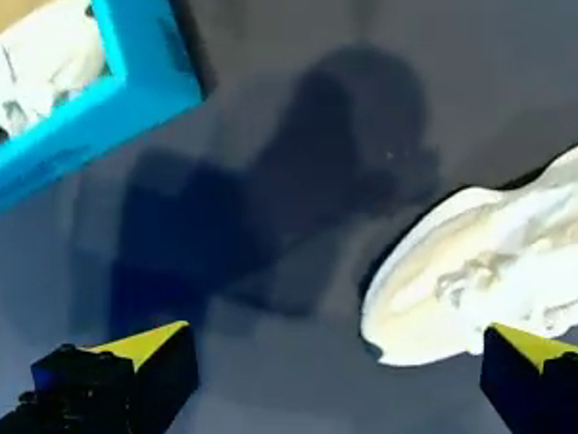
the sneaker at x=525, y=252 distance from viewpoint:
230 mm
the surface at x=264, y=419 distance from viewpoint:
373 mm
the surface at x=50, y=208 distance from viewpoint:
336 mm
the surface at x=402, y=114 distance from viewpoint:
298 mm
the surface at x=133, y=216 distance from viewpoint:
331 mm
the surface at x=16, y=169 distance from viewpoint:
215 mm
